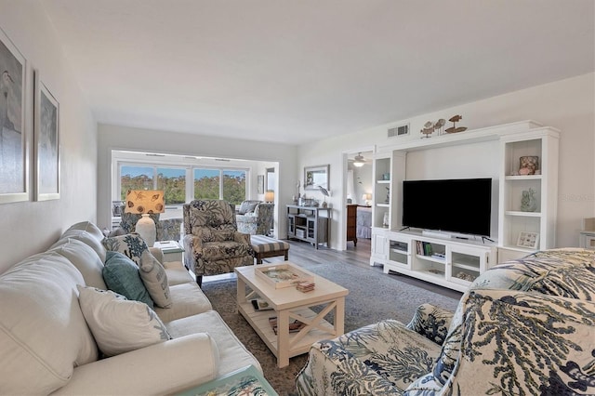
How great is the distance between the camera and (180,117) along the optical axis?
4.36 meters

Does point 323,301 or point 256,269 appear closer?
point 323,301

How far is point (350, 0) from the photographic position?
1659 millimetres

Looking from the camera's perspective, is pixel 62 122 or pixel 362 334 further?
pixel 62 122

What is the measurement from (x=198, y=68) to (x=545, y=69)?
10.6 ft

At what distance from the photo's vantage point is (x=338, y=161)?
567 centimetres

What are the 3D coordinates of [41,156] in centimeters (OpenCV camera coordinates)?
(-152, -25, 164)

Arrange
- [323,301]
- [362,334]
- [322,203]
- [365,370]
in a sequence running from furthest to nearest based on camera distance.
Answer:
[322,203]
[323,301]
[362,334]
[365,370]

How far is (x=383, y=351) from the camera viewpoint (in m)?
1.30

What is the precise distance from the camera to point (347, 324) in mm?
2455

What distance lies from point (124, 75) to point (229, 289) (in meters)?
2.59

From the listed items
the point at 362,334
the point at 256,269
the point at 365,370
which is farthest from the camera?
the point at 256,269

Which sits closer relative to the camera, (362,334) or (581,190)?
(362,334)

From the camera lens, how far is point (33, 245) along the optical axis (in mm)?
1579

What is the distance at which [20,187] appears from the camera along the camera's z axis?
4.40 feet

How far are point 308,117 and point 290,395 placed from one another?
3.60 meters

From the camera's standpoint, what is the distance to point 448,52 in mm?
2262

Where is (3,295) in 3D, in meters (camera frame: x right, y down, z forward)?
(-0.82, 0.27, 0.77)

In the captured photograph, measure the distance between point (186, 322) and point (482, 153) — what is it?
3729mm

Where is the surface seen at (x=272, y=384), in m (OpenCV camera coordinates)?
(-0.15, 1.16, 1.71)

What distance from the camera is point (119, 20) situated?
1.90 meters

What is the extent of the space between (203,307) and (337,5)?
2.08m

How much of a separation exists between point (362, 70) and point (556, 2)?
1.34 metres
